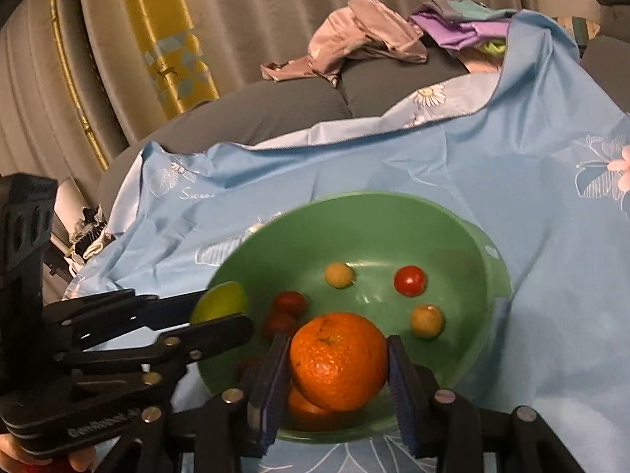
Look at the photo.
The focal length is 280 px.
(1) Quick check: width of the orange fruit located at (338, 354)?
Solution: around 3.8cm
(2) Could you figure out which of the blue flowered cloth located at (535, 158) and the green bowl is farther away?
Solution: the blue flowered cloth
